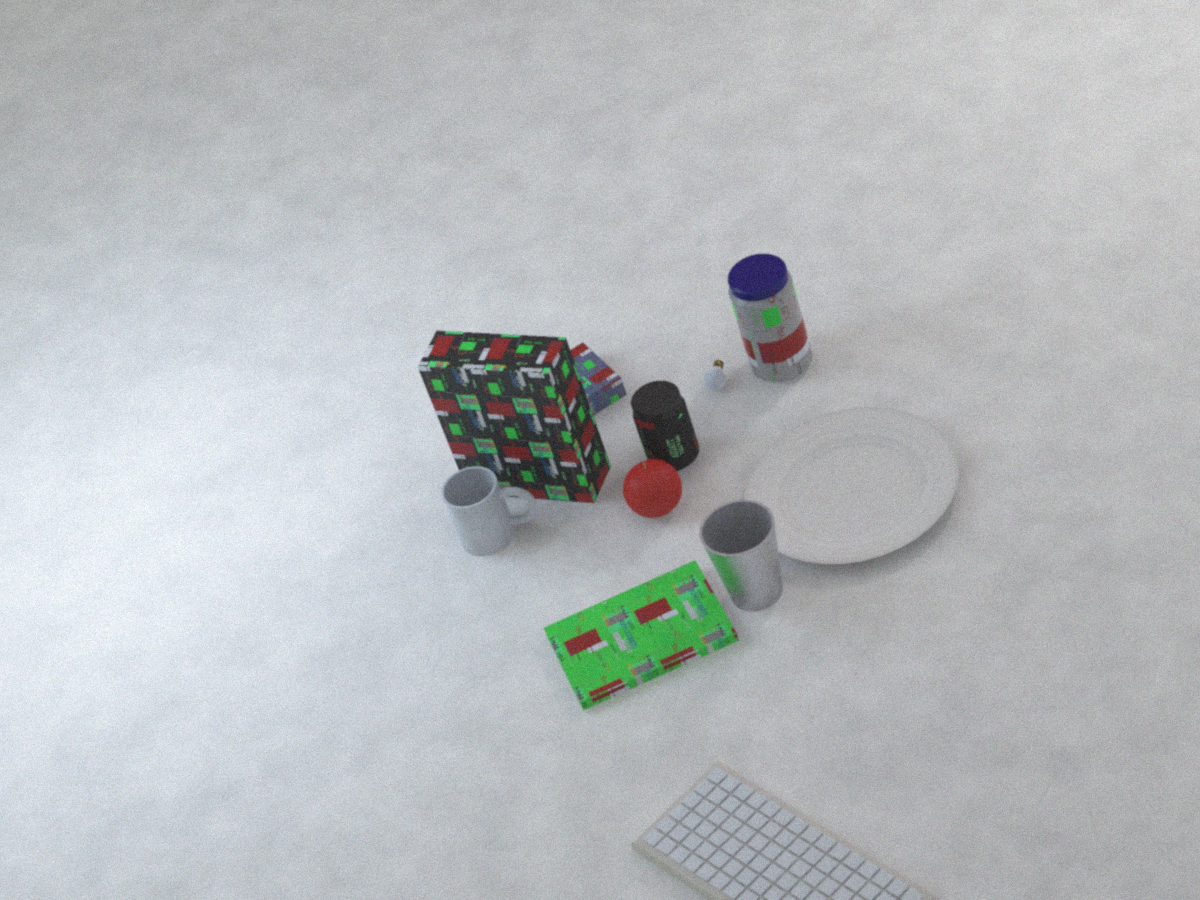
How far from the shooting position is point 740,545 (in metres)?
3.127

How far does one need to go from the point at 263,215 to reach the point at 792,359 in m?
0.871

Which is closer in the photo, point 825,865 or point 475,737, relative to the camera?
point 825,865

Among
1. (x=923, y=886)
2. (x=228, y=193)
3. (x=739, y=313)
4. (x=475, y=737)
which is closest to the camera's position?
(x=923, y=886)

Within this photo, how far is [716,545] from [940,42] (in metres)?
0.956

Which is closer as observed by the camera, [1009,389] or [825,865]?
[825,865]

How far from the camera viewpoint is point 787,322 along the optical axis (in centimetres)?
330.2

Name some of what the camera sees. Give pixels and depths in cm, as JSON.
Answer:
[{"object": "jar", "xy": [664, 424], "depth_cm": 324.5}, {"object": "mug", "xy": [483, 510], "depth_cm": 323.4}]

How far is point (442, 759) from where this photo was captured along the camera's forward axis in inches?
121.08

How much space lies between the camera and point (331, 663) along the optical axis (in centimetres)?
321.9

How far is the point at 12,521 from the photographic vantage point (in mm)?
3531

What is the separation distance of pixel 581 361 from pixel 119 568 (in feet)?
1.972

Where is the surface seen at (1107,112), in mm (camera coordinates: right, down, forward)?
(627, -417, 3563)

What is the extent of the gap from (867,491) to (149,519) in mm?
884

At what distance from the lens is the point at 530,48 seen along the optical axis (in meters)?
3.970

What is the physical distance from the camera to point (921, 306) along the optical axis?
339.5cm

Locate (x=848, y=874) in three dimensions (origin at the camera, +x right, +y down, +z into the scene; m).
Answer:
(0.242, 0.414, 2.812)

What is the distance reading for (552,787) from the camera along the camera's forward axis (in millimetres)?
3009
